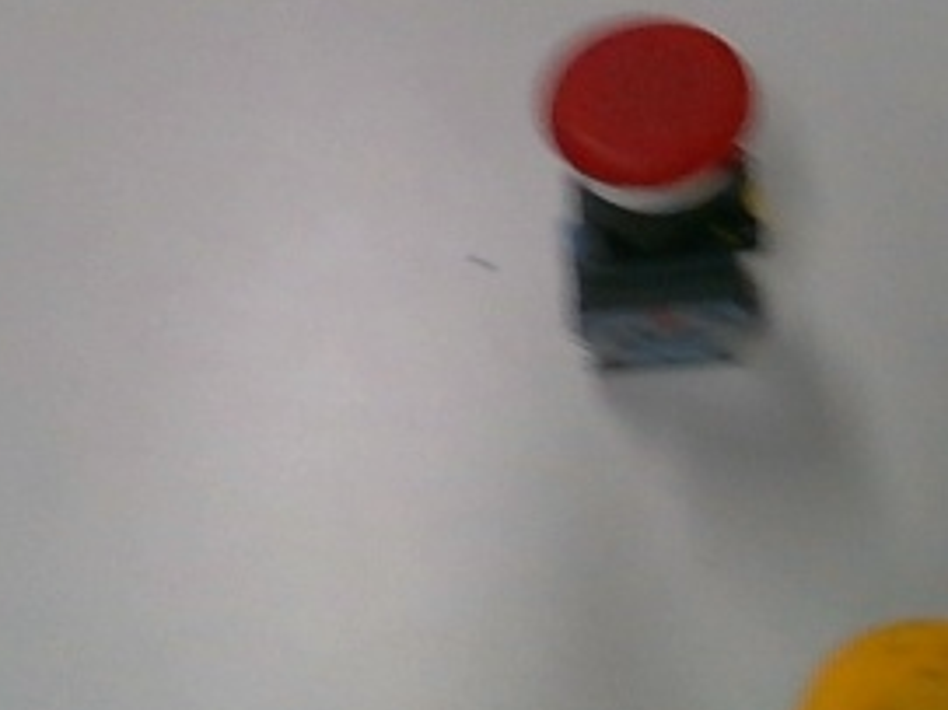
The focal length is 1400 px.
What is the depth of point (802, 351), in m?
0.317
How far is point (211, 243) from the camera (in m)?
0.386
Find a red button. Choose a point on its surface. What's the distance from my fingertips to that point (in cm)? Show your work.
Where the fingertips would meet: pixel (448, 476), depth ~ 10.0 cm
Red button: pixel (652, 96), depth ~ 27.5 cm
Ahead = object depth - fingertip depth = 27.5 - 10.0 = 17.5 cm
Right of the fingertips ~ 5.4 cm
Down from the fingertips ~ -3.6 cm
Distance = sqrt(ahead**2 + right**2 + down**2) = sqrt(17.5**2 + 5.4**2 + (-3.6)**2) = 18.7 cm
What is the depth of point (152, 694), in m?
0.306
